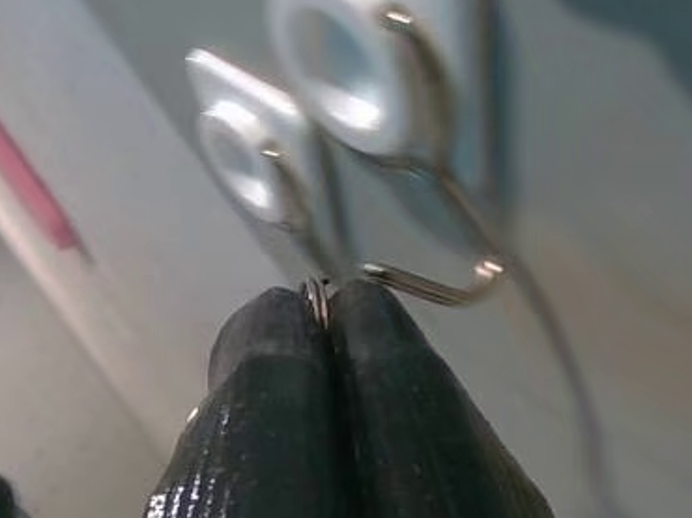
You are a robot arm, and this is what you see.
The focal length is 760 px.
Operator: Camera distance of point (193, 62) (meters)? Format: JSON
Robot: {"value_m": 0.177}
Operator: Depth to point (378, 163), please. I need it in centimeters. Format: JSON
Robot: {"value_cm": 14.8}
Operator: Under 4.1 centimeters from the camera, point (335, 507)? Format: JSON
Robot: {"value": false}
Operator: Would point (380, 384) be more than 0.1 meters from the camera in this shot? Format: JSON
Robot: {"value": false}
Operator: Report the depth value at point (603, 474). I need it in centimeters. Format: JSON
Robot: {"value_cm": 16.1}
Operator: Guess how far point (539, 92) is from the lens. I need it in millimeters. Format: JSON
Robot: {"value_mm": 110}
